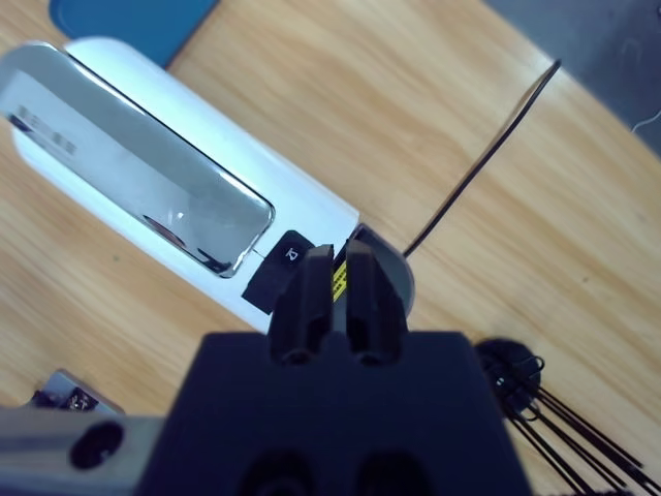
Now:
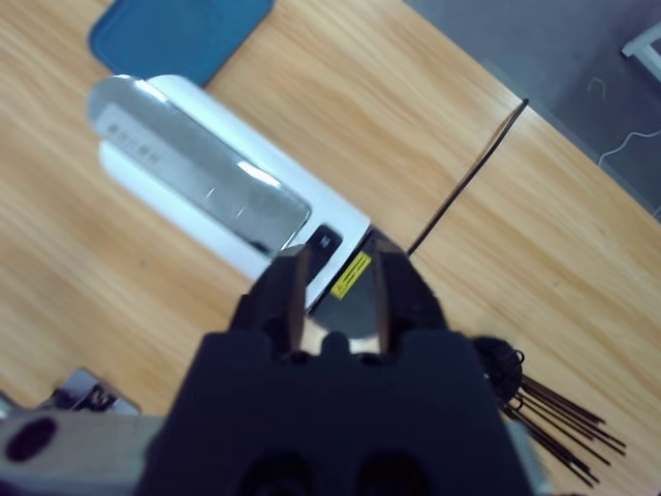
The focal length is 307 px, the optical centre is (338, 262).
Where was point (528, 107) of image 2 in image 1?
[559, 71]
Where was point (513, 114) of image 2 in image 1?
[542, 78]
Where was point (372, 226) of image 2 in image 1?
[362, 222]
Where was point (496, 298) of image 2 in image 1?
[514, 296]
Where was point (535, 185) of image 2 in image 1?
[566, 164]
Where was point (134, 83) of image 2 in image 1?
[49, 50]
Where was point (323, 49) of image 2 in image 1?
[314, 2]
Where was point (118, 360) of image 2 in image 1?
[98, 361]
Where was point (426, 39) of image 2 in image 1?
out of view
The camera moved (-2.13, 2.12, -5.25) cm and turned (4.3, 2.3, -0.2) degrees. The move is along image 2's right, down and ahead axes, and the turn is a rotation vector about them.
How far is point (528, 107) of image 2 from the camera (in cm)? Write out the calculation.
Same point in image 1: (559, 71)
Lens distortion: small
With the camera's turn undone = (559, 71) rotated by (-4.3, -2.3, 0.2) degrees = (533, 107)
Shift in x = 533 - 528 = 5 px, too small to triangulate
Estimated depth ≈ 44.7 cm
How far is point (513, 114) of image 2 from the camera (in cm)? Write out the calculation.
Same point in image 1: (542, 78)
Lens distortion: small
With the camera's turn undone = (542, 78) rotated by (-4.3, -2.3, 0.2) degrees = (518, 113)
Shift in x = 518 - 513 = 5 px, too small to triangulate
Estimated depth ≈ 44.6 cm
